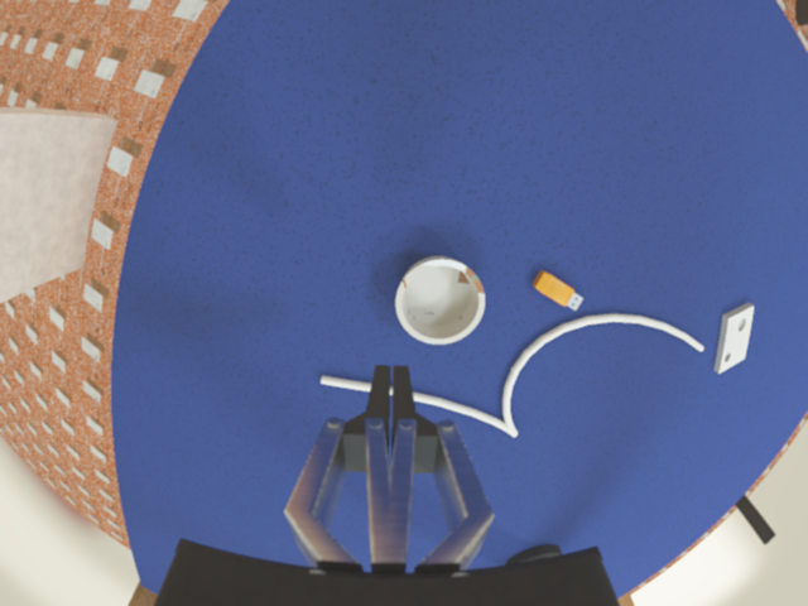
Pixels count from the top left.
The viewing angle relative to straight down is 20°.
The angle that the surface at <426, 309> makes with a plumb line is 90°.
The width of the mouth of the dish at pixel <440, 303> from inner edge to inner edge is 5.3 centimeters.
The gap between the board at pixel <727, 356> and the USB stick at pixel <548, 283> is 21.0 centimeters.
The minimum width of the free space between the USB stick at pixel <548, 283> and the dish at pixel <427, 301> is 4.4 centimeters.
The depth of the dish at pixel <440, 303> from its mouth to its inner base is 2.0 centimeters.
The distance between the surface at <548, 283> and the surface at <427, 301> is 9.3 centimeters.
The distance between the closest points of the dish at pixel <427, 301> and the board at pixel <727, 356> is 29.8 centimeters.
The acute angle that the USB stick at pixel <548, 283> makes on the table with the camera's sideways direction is 27°.
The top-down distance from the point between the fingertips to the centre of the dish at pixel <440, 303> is 3.4 centimeters.
